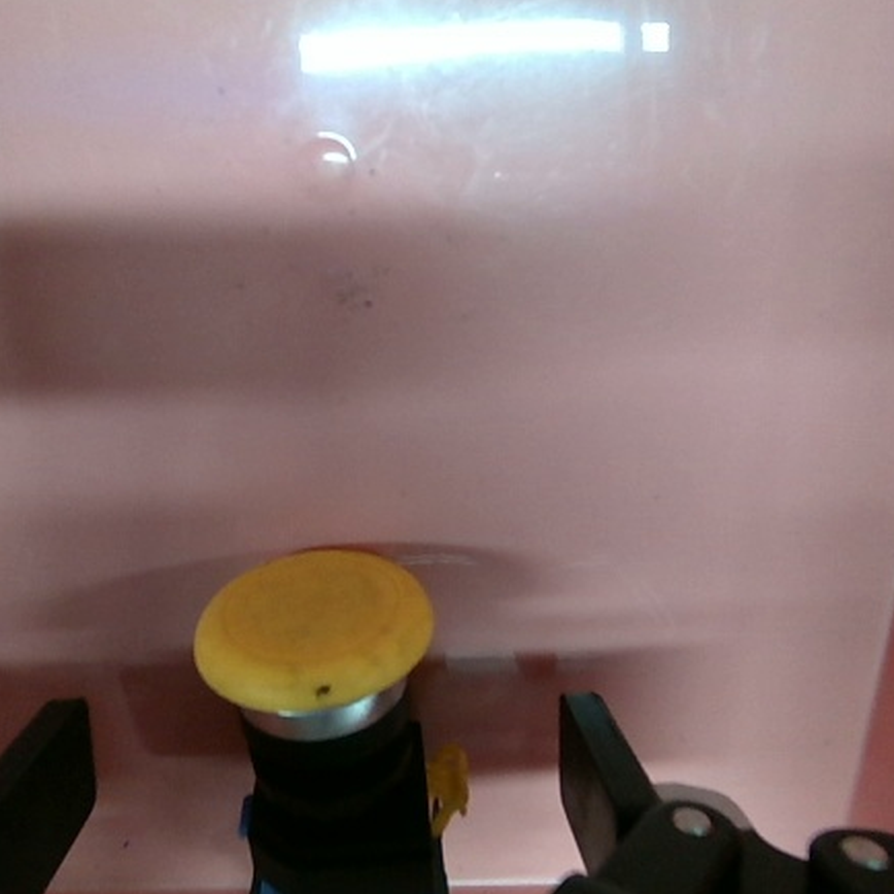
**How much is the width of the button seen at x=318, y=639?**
It's about 39 millimeters across.

